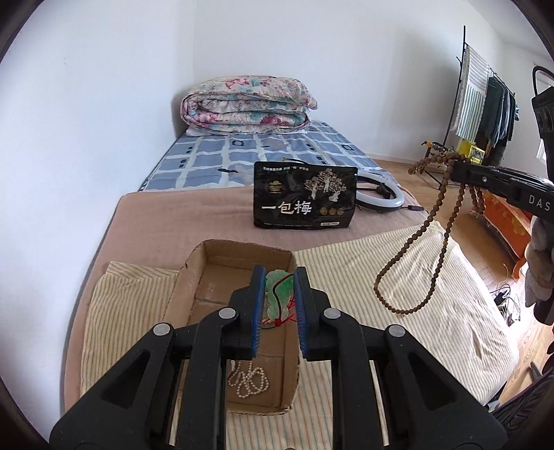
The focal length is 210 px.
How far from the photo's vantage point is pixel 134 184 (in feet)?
1.953

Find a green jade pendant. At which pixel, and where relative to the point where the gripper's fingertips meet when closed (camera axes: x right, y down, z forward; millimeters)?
[278, 290], offset (1, 8, -10)

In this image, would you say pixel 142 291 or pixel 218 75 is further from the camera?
pixel 218 75

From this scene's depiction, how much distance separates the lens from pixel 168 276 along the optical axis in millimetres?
346

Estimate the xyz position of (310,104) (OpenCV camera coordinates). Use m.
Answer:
(0.182, -0.630, 1.050)

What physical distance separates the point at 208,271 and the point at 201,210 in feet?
0.675

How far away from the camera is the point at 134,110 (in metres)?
0.528

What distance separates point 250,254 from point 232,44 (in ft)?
4.920

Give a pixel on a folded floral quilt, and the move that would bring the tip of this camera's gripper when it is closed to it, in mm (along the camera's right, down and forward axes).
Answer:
[248, 103], offset (-156, -638, 874)

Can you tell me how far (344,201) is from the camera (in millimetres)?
473

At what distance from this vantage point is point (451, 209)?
130.4 centimetres

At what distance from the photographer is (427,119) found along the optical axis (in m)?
1.614

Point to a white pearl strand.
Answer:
(248, 379)

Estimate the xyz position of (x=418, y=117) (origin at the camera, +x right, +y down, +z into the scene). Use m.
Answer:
(1.391, -0.995, 1.608)

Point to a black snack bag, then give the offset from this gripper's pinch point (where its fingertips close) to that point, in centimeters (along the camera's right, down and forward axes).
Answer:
(305,195), offset (6.1, -8.5, 33.7)

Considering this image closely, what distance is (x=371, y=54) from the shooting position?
123.3cm

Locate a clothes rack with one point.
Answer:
(485, 103)

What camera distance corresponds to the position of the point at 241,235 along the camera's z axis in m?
0.464

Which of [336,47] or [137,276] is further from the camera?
[336,47]

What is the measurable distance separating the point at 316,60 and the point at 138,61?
128.9 centimetres

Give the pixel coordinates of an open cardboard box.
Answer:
(207, 256)

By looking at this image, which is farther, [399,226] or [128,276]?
[399,226]

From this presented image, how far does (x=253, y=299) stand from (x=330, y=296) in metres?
0.304
